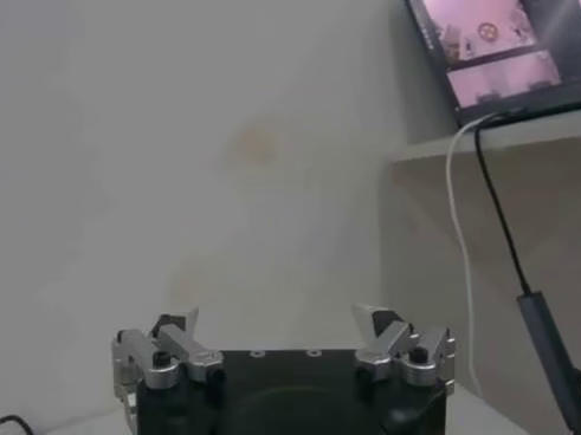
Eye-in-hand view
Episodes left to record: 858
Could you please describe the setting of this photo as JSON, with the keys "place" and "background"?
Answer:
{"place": "indoors", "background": "plain pale wall"}
From where this photo was taken, how far away is the lit monitor at 522,47, in centimetres? No need to be exact. Tell me briefly.
Answer:
About 58 centimeters from the camera.
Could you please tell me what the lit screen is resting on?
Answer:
A pale shelf
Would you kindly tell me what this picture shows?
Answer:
A robotic gripper with metal fingers is seen in front of a plain pale wall, with a lit screen on a shelf and hanging cables at the right.
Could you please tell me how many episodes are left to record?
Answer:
858 episodes
